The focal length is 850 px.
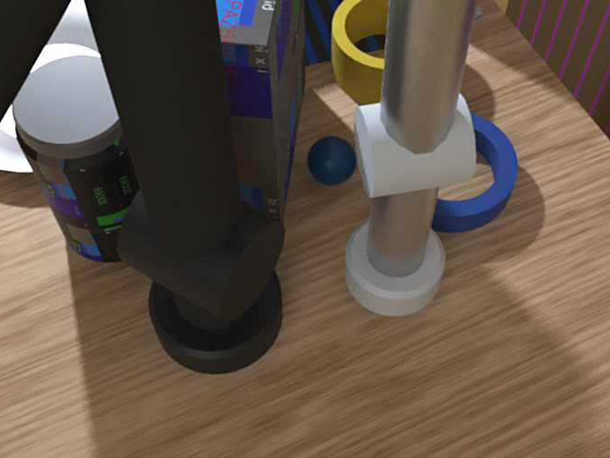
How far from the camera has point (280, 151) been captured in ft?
1.985

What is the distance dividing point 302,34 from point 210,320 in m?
0.251

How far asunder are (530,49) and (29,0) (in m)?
0.558

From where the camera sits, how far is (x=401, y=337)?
0.618 metres

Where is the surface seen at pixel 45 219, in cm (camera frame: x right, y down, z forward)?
(-20.8, -0.8, 67.5)

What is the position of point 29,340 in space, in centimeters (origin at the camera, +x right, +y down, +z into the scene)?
(-20.3, 8.2, 62.0)

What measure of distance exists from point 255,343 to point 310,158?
6.40 inches

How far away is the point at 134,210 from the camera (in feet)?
1.686

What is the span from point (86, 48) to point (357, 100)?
25.1 centimetres

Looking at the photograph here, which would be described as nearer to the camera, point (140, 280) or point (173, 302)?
point (173, 302)

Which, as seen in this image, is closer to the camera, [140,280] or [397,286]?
[397,286]

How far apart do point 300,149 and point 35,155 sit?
23.6 cm

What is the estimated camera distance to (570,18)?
117.2cm

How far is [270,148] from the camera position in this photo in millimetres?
569

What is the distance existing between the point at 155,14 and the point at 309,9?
1.560 ft

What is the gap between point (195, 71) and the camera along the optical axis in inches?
14.70

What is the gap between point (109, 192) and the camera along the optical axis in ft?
1.875

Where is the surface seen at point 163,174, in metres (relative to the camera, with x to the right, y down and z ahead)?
(-0.072, -0.028, 0.428)

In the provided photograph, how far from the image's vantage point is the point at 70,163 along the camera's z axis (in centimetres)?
54.1

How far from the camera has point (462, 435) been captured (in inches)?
22.80
